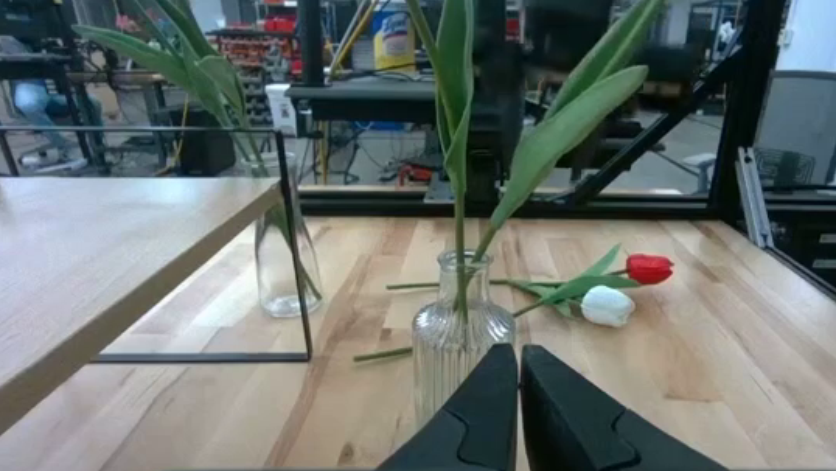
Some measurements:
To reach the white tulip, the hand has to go right.
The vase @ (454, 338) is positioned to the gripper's left.
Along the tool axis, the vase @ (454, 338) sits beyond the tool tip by 0.14 m.
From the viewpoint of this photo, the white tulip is 0.44 m away.
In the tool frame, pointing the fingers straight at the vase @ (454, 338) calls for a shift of 0.02 m to the left and 0.06 m down.
